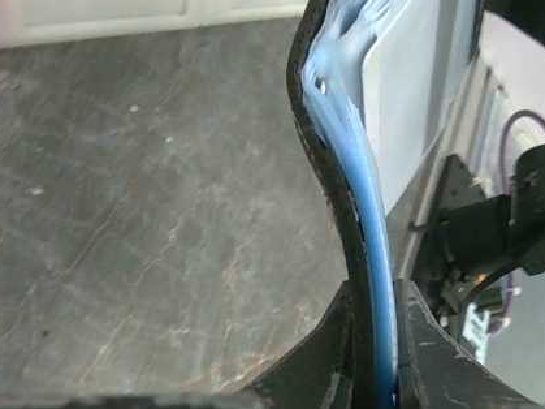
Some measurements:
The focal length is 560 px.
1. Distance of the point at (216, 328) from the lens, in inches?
12.4 inches
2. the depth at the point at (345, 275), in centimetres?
39.4 centimetres
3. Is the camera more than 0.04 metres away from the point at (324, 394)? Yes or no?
Yes
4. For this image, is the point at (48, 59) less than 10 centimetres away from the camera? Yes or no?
No
